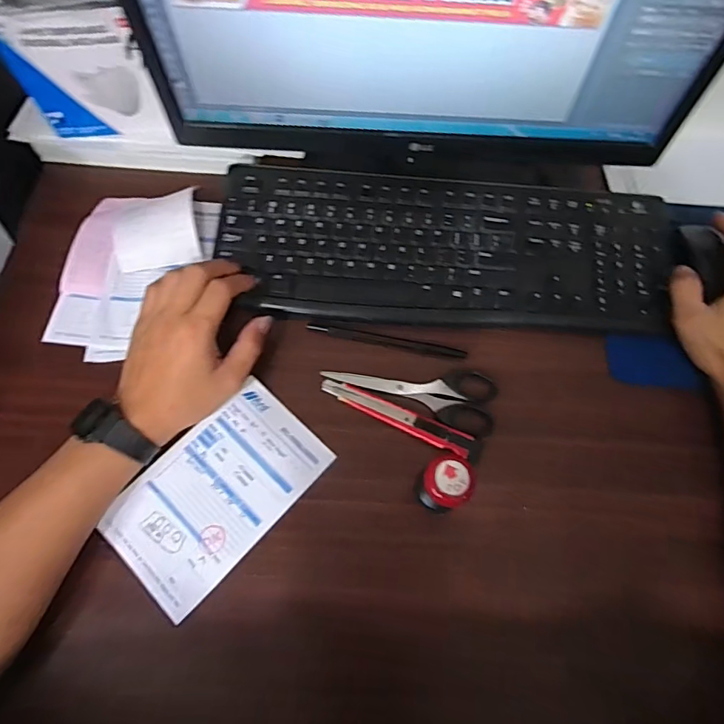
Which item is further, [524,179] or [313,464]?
[524,179]

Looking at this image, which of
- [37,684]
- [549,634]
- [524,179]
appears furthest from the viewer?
[524,179]

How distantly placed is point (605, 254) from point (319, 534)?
1.204 feet

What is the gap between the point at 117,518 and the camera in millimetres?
392

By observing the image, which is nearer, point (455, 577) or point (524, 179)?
point (455, 577)

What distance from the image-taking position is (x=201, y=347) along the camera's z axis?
37.8 cm

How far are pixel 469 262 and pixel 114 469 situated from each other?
342mm

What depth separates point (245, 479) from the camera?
40.2 centimetres

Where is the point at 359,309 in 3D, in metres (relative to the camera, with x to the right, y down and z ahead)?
(-0.003, -0.050, 0.444)

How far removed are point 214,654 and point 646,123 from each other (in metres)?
0.59

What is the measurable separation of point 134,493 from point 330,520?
15.9 cm

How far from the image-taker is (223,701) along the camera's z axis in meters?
0.44

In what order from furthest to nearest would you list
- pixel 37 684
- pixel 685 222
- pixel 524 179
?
pixel 524 179
pixel 685 222
pixel 37 684

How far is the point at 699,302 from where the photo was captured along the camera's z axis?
392mm

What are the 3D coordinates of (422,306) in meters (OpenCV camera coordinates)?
(0.056, -0.052, 0.439)

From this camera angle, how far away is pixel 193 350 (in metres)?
0.37

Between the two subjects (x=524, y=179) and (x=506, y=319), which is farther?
(x=524, y=179)

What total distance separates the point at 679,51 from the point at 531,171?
213mm

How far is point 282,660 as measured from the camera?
452mm

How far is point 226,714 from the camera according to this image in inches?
17.58

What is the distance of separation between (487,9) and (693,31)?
145 millimetres

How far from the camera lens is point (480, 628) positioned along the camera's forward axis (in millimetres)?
435

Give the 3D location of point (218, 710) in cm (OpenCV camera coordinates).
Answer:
(-12.6, 30.6, 44.3)
